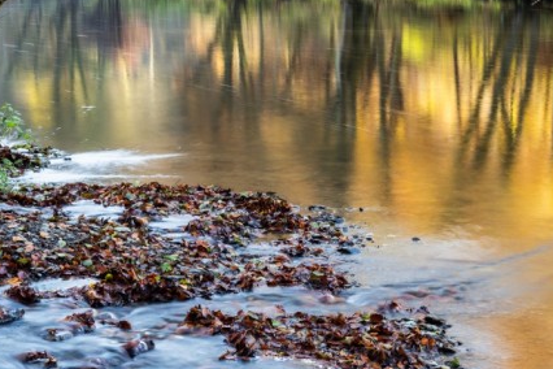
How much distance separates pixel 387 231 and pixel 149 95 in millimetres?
9231

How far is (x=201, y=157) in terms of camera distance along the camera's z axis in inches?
500

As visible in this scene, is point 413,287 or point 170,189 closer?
point 413,287

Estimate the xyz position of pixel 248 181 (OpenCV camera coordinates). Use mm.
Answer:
(-292, -38, 11374)

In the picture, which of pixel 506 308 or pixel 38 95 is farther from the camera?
pixel 38 95

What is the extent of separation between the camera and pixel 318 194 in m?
10.8

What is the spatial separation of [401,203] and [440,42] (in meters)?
14.3

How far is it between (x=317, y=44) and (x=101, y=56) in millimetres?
4857

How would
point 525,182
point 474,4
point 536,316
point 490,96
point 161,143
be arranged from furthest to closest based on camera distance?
point 474,4 → point 490,96 → point 161,143 → point 525,182 → point 536,316

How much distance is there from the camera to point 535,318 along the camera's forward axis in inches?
284

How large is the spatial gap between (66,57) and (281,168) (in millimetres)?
12392

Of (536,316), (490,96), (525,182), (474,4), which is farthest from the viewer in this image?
(474,4)

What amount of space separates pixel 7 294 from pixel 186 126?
324 inches

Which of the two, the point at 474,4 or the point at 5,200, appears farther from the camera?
the point at 474,4

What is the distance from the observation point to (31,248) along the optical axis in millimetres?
7674

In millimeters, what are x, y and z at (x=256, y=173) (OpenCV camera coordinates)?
(-219, -123, 11800)

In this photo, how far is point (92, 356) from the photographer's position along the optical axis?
5.98 m

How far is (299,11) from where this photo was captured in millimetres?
33881

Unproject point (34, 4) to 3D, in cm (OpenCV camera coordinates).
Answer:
(-928, -688, 4120)

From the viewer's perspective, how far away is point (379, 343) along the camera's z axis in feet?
20.8

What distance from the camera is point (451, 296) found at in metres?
7.62

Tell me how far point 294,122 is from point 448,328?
841 cm

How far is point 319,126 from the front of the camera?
14.8 metres
